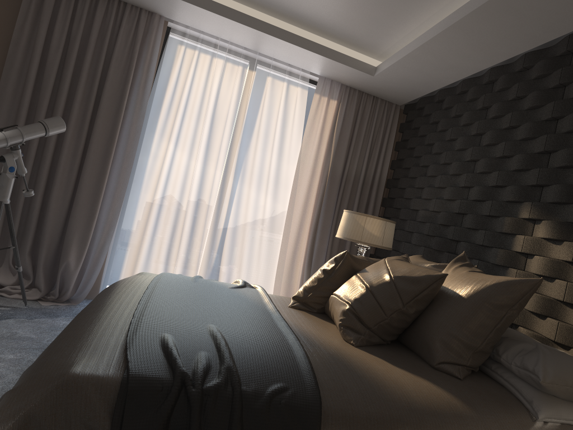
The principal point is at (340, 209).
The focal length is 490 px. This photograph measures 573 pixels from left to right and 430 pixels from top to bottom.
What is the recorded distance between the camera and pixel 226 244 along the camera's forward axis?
466cm

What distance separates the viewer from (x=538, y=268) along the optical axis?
2.64 m

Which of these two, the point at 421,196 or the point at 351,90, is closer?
the point at 421,196

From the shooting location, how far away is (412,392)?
1718mm

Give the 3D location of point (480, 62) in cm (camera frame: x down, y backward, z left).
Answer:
(-108, -359, -102)

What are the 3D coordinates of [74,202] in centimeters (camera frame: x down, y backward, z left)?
(-6, -392, 212)

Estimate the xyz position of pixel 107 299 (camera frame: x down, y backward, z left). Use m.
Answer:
(0.39, -2.14, 1.01)

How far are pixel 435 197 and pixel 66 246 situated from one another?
9.72 ft

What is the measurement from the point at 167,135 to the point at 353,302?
2.81 metres

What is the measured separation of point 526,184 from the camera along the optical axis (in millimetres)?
2951

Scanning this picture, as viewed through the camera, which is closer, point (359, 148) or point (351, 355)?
point (351, 355)

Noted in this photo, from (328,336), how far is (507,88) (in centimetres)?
222

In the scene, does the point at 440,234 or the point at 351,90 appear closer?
the point at 440,234

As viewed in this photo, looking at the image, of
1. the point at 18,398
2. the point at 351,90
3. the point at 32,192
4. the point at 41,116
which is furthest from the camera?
the point at 351,90

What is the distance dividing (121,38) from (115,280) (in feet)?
6.67

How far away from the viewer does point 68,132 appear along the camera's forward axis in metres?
3.90

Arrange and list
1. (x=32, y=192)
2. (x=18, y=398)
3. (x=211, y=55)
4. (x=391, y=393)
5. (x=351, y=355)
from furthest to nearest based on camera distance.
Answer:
(x=211, y=55)
(x=32, y=192)
(x=351, y=355)
(x=391, y=393)
(x=18, y=398)

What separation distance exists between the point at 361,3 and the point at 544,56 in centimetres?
131

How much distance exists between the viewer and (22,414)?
47.8 inches

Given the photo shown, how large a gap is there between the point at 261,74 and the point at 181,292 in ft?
9.36

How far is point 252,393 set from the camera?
4.67 feet

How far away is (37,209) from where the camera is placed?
3827mm

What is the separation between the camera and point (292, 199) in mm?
4839
